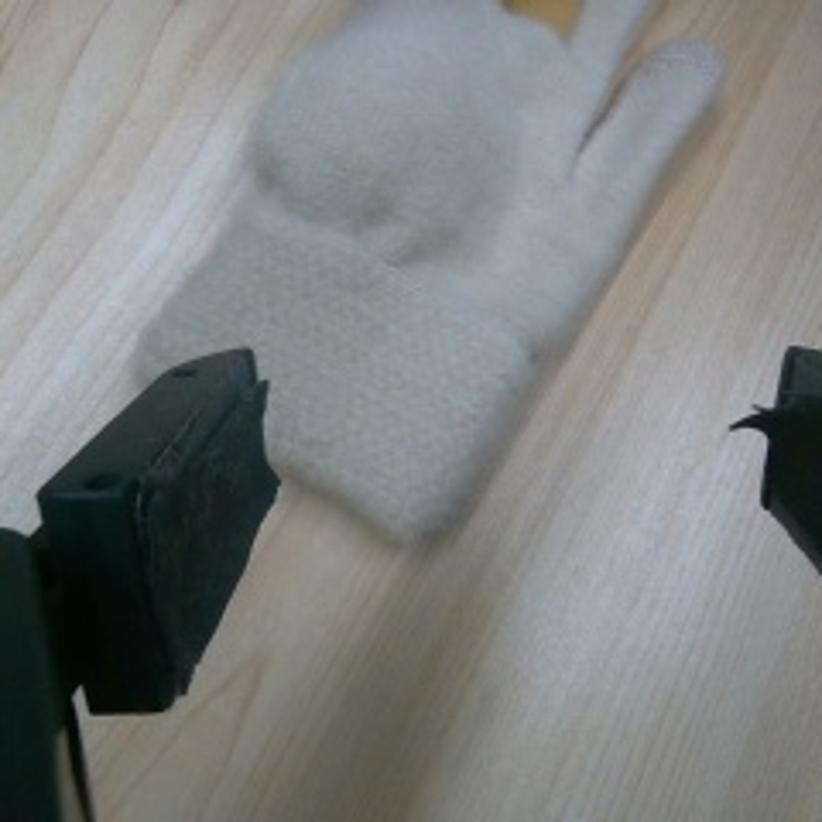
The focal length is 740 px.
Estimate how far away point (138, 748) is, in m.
0.142
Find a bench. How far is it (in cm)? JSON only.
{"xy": [703, 566], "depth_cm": 17.2}
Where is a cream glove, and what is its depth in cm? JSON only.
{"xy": [429, 258], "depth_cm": 16.8}
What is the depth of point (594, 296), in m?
0.188
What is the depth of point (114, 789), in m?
0.139
